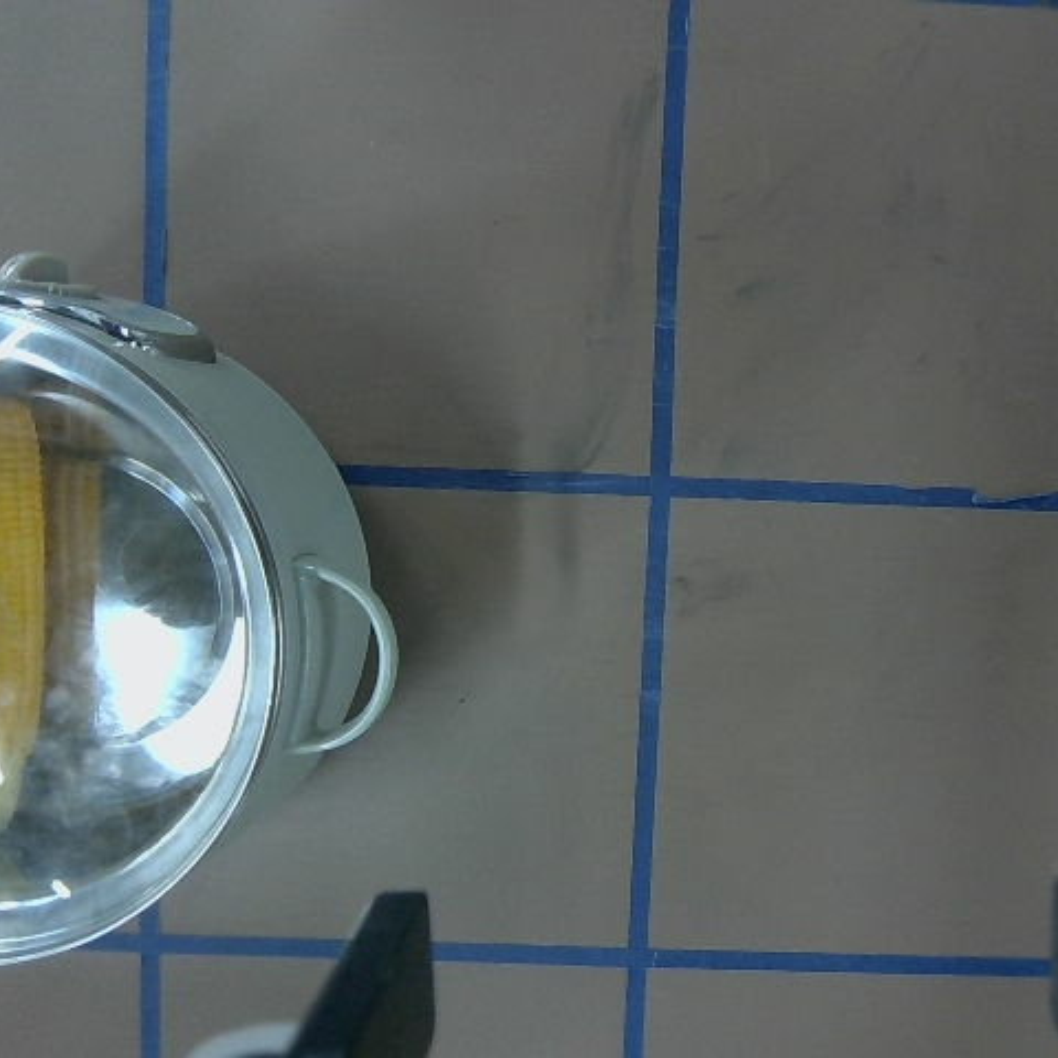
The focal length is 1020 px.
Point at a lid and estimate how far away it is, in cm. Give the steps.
Position in the image: (111, 605)
Endpoints: (112, 338), (112, 926)
Apparent size = 926 - 338 = 588 px
True size ~ 21.8 cm
Depth = focal length * true size / apparent size = 1020 * 21.8 / 588 = 37.8 cm
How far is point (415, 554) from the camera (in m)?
0.495
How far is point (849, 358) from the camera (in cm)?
49.1
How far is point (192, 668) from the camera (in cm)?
40.3
